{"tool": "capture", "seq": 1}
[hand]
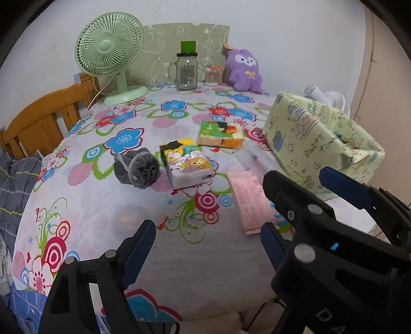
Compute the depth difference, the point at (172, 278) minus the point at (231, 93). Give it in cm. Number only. -36.4
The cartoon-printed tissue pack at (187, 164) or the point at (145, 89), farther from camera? point at (145, 89)
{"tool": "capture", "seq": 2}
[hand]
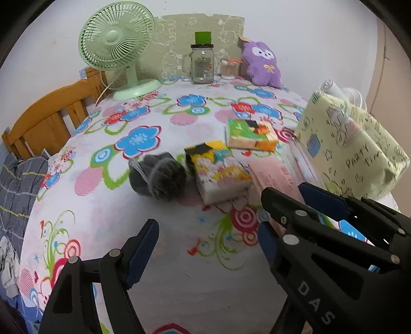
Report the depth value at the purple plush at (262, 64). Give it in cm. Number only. 42.7
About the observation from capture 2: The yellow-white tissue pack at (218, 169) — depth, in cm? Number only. 16.2
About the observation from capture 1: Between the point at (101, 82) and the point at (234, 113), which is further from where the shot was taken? point at (101, 82)
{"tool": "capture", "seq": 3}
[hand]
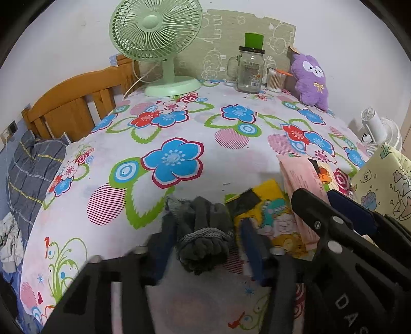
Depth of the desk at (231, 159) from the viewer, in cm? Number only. 20.9
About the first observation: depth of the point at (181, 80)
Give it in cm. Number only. 46.1
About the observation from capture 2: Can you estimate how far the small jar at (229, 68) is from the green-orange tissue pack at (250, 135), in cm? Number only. 43.2
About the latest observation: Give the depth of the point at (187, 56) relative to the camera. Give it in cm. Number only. 42.9
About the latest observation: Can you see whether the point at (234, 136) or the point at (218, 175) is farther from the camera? point at (234, 136)
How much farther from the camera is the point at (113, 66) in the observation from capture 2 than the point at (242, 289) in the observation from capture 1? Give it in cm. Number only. 17.5
